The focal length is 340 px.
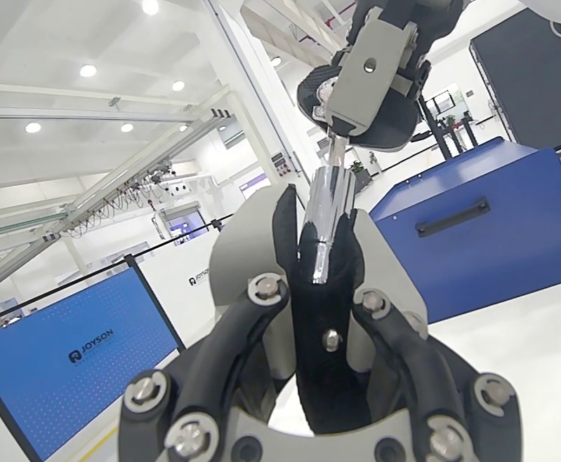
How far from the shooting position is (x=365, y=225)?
121mm

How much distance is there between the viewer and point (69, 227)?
6583 mm

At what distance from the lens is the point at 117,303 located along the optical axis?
3262 millimetres

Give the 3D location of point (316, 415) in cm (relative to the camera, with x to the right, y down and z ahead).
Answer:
(1.2, 6.0, 11.1)

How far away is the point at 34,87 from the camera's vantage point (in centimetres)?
428.0

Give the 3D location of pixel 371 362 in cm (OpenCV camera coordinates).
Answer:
(2.4, 3.5, 8.9)

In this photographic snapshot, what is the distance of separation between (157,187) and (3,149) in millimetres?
2589

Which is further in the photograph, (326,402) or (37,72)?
(37,72)

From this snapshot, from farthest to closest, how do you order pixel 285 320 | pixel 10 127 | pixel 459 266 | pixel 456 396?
pixel 10 127 > pixel 459 266 > pixel 285 320 > pixel 456 396

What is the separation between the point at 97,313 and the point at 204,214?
4.509m

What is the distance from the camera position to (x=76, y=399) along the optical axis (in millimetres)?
2708

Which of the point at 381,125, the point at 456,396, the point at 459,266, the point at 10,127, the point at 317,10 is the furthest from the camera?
the point at 317,10

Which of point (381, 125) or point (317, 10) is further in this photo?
point (317, 10)

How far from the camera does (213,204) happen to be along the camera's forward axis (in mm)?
7554

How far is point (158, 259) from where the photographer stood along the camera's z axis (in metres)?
3.812

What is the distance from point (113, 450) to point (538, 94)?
4.915 m

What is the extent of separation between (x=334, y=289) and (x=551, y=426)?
1.220ft

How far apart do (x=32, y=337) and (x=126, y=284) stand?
34.81 inches

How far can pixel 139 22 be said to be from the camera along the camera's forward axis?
14.063 feet

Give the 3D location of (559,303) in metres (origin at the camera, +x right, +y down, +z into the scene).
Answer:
(0.429, 0.115, 0.464)

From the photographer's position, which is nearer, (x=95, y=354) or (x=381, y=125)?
(x=381, y=125)

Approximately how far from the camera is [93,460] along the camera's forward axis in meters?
2.365

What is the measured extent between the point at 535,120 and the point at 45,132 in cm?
662.0
